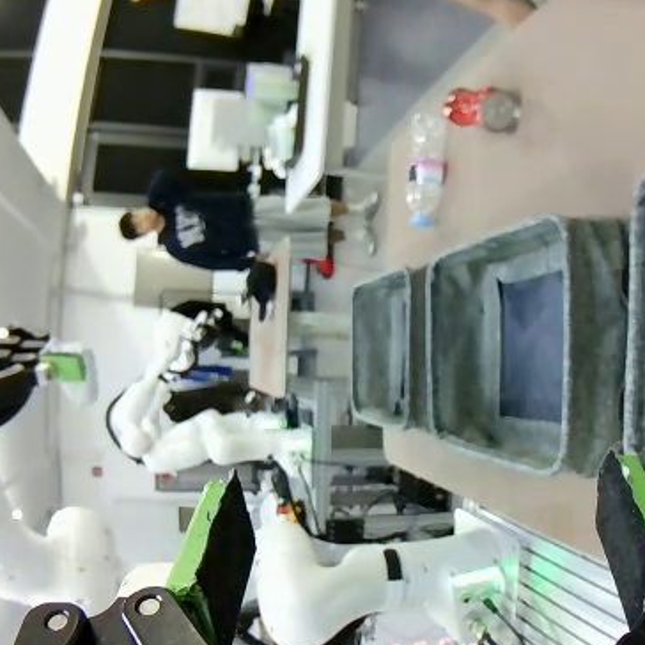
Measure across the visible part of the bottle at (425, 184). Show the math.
True span ≈ 17.2 cm
Edges: (422, 226), (431, 113)
Apparent span = √((431 − 422)² + (226 − 113)²) = 113 px
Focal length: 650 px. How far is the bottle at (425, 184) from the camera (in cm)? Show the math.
Distance from the camera = focal length × true span ÷ apparent span = 650 × 17.2 ÷ 113 = 98.9 cm
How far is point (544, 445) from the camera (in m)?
0.654
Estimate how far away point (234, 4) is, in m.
4.220
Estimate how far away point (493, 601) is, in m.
0.965
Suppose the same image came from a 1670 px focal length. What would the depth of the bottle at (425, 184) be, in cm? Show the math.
Distance from the camera = focal length × true span ÷ apparent span = 1670 × 17.2 ÷ 113 = 254.2 cm
